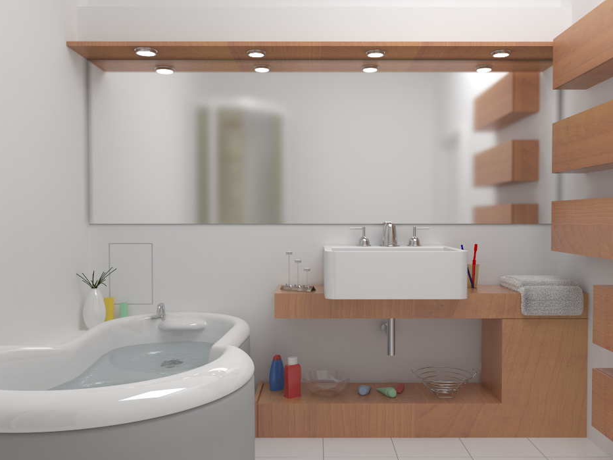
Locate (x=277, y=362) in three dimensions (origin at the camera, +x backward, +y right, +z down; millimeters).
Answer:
(-3061, -153, 697)

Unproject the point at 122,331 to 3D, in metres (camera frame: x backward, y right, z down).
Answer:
(-2.93, -0.92, 0.51)

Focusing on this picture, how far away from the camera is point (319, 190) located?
10.4 feet

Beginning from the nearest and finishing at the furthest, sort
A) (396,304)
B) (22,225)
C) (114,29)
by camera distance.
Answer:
(22,225)
(396,304)
(114,29)

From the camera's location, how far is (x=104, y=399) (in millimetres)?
1419

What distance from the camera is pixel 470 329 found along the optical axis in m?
3.18

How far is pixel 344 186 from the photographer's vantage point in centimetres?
317

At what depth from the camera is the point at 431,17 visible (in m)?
3.01

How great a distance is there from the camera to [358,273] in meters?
2.64

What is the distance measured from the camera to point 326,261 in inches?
105

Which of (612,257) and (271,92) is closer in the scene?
(612,257)

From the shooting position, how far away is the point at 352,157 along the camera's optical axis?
3163 mm

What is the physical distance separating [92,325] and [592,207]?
8.05ft

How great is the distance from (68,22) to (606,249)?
2.71 meters

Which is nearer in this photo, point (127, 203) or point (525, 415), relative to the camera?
point (525, 415)

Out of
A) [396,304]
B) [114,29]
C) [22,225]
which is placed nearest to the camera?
[22,225]

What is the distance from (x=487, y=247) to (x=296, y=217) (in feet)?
3.47

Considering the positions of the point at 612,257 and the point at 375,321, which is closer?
the point at 612,257

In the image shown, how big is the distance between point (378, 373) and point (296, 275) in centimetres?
70

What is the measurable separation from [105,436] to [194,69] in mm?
2235

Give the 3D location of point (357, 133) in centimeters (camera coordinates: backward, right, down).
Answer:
(-316, 28, -52)

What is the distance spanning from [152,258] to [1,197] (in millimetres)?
995

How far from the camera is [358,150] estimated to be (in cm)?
316
